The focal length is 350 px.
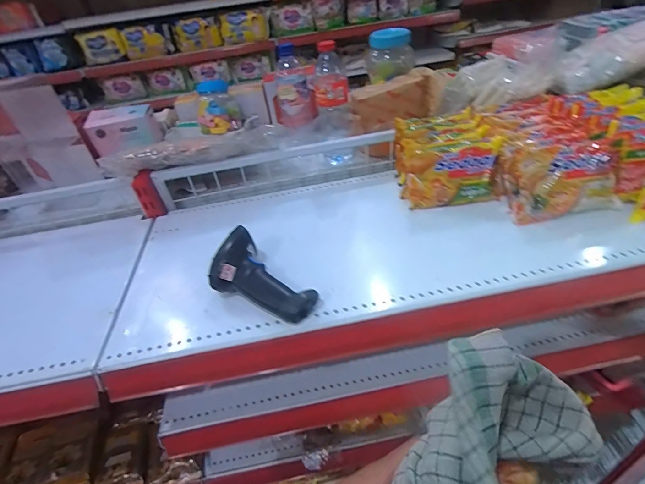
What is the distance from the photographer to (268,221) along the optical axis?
0.62 meters

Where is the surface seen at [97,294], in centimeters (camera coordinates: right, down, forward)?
(-34.8, 8.0, 54.2)

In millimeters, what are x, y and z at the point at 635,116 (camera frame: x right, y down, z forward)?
(502, -201, 563)

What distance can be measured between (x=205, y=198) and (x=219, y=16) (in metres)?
1.18

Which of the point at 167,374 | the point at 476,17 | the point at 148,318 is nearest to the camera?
the point at 167,374

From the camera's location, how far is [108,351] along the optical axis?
441mm

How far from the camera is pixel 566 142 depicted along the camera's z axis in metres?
0.53

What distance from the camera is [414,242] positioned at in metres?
0.54

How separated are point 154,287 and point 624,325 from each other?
760 mm

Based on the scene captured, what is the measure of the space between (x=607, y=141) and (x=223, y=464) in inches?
34.03

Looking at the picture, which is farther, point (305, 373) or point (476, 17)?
point (476, 17)

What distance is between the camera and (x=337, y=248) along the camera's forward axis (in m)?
0.54

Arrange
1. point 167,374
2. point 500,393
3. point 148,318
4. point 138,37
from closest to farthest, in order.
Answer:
point 500,393 < point 167,374 < point 148,318 < point 138,37

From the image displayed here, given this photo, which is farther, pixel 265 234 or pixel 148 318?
pixel 265 234

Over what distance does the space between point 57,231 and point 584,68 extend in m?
1.06

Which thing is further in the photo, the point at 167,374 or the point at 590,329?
the point at 590,329

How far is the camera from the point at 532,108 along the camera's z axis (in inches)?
25.13

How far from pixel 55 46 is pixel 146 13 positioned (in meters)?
0.51

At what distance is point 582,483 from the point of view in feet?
3.54

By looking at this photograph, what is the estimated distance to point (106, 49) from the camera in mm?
1541

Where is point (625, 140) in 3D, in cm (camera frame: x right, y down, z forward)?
(44.2, -14.9, 51.1)

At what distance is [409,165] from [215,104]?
478mm

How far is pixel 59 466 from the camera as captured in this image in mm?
656
